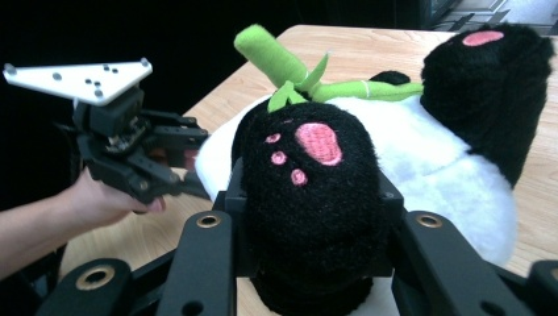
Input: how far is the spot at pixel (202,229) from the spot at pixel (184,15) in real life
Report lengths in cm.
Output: 84.3 centimeters.
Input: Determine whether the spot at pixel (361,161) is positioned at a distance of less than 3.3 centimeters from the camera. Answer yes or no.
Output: No.
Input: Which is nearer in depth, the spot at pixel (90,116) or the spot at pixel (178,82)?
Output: The spot at pixel (90,116).
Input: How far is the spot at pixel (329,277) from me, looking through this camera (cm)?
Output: 6.6 centimeters.
